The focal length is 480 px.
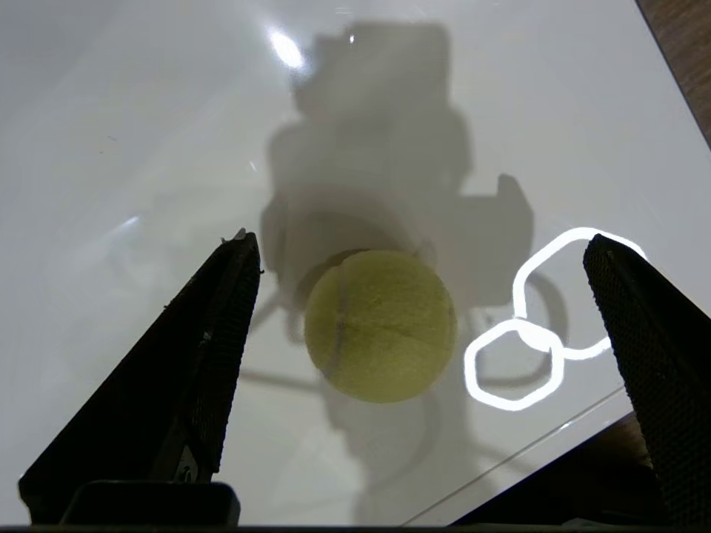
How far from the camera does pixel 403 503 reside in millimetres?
276

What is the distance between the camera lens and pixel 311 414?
0.258m

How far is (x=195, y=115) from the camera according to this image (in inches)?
8.31

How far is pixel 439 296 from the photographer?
0.608 ft

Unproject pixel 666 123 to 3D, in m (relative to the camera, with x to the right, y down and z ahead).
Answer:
(0.140, -0.065, 0.212)

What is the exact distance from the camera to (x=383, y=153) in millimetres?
216

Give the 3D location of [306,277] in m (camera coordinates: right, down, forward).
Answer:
(-0.024, 0.006, 0.233)

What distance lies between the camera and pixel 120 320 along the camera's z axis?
23.9 centimetres

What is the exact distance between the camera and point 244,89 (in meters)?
0.208

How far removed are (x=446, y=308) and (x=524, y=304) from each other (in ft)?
0.236

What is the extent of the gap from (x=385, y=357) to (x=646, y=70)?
0.168 metres

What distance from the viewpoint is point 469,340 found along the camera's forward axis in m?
0.244

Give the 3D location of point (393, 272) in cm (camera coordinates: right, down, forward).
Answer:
(1.4, 0.2, 18.5)

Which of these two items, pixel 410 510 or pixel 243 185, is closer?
pixel 243 185

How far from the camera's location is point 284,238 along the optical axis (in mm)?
227

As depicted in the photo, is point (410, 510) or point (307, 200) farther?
point (410, 510)

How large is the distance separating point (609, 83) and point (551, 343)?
0.415 ft

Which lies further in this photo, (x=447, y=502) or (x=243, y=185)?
(x=447, y=502)

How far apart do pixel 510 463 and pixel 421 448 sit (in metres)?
0.052

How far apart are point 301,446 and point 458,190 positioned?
158 millimetres

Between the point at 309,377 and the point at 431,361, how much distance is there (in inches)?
3.55
